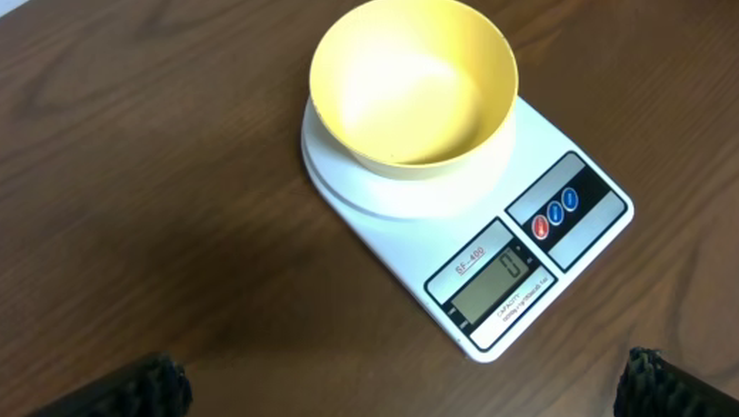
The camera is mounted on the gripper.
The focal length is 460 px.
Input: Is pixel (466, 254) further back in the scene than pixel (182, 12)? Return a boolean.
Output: False
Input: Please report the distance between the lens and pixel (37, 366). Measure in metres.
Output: About 0.301 meters.
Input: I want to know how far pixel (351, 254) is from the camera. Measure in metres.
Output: About 0.312 meters.
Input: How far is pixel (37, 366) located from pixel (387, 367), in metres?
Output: About 0.219 meters.
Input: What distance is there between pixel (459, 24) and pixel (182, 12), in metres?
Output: About 0.254 meters.
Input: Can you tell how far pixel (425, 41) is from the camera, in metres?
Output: About 0.299 meters.
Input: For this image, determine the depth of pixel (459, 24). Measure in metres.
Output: About 0.283 meters.
